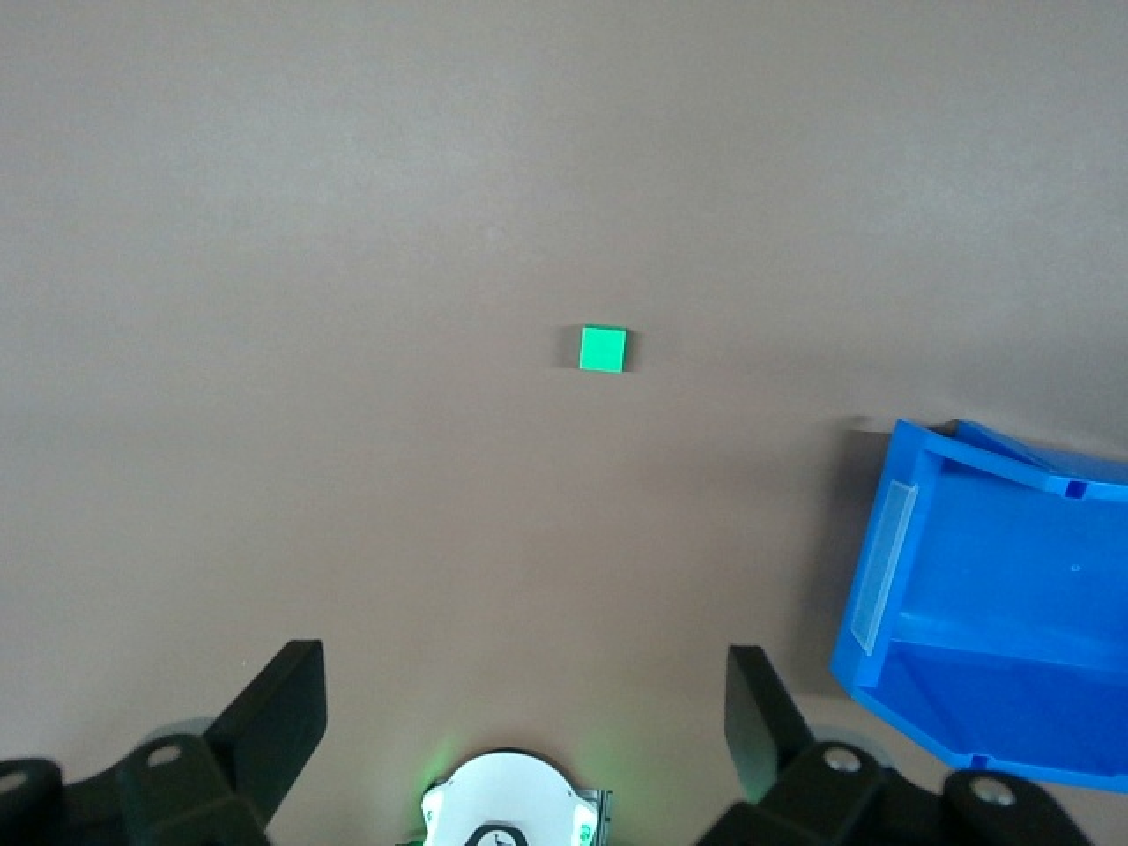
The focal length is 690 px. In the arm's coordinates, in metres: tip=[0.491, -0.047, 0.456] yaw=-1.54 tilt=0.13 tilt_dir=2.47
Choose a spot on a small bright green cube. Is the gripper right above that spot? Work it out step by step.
Small bright green cube: pixel (601, 342)
Spot straight below the gripper: (600, 406)
Gap right in the picture ≈ 0.003 m
Gap up in the picture ≈ 0.058 m
Picture right, in the arm's axes = (cos(yaw), sin(yaw)) = (cos(-1.54), sin(-1.54)) = (0.031, -1.000)
Picture up, in the arm's axes = (-sin(yaw), cos(yaw)) = (1.000, 0.031)
Move = gap right × picture right + gap up × picture up = 0.003 × (0.031, -1.000) + 0.058 × (1.000, 0.031) = (0.058, -0.001) m
Target = tip + move = (0.491, -0.047) + (0.058, -0.001) = (0.549, -0.048) m
Length of the move = √(0.058² + (-0.001)²) = 0.058 m
Lined up (within 0.02 m)? 0.058 ≥ 0.02, so no
